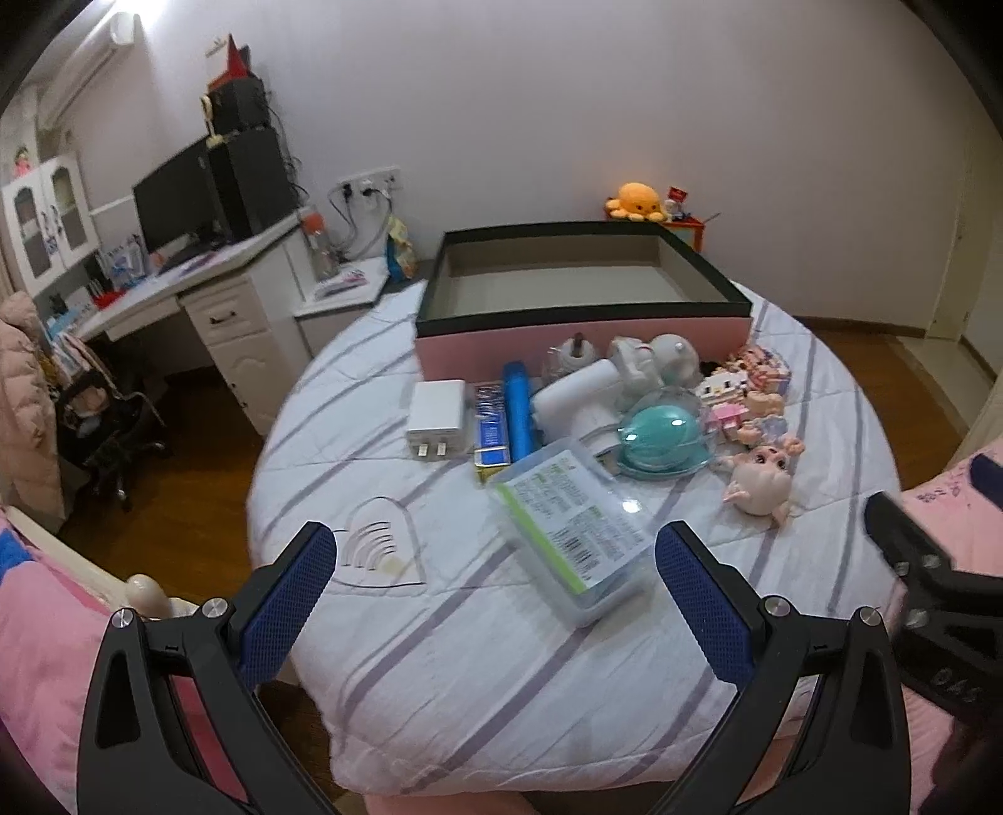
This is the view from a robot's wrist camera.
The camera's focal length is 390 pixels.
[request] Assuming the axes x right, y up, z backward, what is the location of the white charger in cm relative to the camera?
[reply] (-3.7, -0.3, -25.6)
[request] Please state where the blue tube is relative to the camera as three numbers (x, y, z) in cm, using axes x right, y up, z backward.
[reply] (1.6, 2.7, -27.8)
